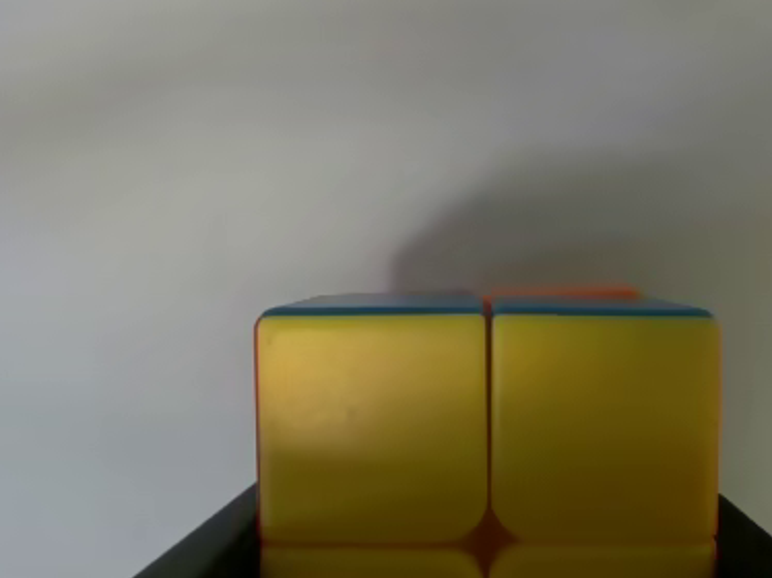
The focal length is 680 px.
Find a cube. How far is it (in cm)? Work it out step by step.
Location: (370, 356)
Edges: (259, 420), (486, 420)
Span in the image = 486 - 259 = 227 px
True span ≈ 2.6 cm
Depth = focal length × true span / span in the image = 680 × 2.6 / 227 = 7.8 cm
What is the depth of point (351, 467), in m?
0.079
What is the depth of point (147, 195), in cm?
14.4
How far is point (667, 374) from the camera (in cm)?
7.9
